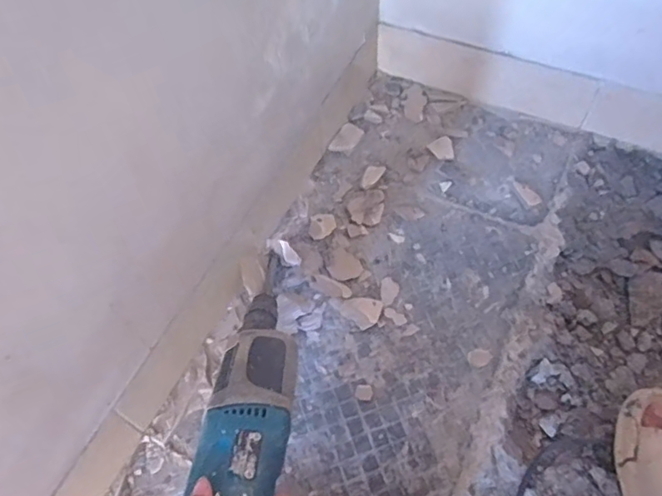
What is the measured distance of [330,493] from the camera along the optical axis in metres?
0.63

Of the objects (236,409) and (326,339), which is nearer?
(236,409)

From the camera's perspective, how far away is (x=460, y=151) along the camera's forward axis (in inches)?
34.99

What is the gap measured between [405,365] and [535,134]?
1.489 ft

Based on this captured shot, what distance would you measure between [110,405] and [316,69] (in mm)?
492

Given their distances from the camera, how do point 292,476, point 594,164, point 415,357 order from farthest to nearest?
point 594,164 > point 415,357 > point 292,476

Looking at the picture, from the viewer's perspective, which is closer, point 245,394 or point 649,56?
point 245,394

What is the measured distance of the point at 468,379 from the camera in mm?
696

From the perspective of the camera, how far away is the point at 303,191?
0.86 metres

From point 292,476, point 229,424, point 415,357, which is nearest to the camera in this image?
point 229,424

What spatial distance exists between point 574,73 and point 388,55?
29.9cm

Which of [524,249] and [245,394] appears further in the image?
[524,249]

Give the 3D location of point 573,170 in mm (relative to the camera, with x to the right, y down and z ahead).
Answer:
(385, -124, 867)

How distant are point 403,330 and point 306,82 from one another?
35.7 cm

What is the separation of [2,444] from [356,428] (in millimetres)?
379

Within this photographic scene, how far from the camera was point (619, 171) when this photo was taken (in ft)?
2.85

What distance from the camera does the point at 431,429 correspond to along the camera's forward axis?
0.67m

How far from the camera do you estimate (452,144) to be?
2.932 feet

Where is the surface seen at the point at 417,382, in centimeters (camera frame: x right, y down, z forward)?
(11.0, 17.1, 69.5)

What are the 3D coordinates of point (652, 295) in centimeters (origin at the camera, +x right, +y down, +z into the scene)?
(44.3, 6.5, 75.2)

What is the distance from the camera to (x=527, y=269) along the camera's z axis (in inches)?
30.54

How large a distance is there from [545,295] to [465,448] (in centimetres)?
24.8

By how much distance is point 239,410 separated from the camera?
0.54 meters
